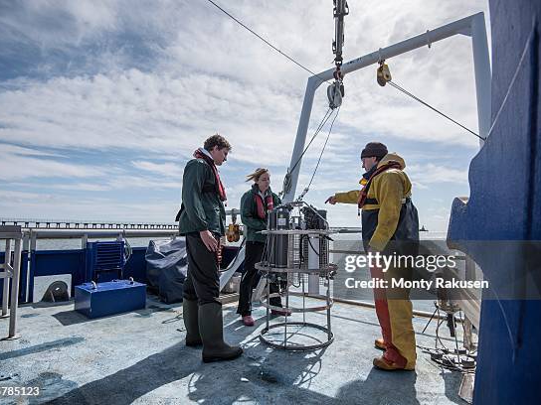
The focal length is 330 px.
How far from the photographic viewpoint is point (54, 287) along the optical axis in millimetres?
4890

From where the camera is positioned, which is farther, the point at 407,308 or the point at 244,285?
the point at 244,285

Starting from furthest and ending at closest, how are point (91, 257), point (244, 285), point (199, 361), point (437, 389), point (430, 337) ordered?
point (91, 257), point (244, 285), point (430, 337), point (199, 361), point (437, 389)

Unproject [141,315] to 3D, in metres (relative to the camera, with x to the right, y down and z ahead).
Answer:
(-1.68, 1.48, 4.31)

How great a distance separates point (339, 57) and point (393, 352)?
390 cm

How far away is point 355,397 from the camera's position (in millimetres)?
2296

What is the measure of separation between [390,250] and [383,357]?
0.93m

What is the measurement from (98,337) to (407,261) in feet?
10.4

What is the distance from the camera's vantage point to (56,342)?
3.24 meters

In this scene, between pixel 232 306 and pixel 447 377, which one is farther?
pixel 232 306

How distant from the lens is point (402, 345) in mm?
2717

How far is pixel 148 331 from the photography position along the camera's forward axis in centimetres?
368

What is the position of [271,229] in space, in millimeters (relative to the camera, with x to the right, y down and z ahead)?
(18, 283, 3370)

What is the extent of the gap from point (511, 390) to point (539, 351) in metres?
0.14

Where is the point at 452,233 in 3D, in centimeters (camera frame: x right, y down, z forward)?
(66, 11, 116)

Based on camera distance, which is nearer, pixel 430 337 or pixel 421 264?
pixel 421 264

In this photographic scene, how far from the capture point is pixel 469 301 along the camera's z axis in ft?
7.77

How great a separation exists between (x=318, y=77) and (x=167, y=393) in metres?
4.90

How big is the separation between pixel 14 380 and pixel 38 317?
1893mm

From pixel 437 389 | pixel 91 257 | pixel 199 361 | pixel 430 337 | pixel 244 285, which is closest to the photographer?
pixel 437 389

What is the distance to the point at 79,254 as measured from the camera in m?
5.27

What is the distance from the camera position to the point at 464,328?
2854mm

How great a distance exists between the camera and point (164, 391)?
7.77 feet
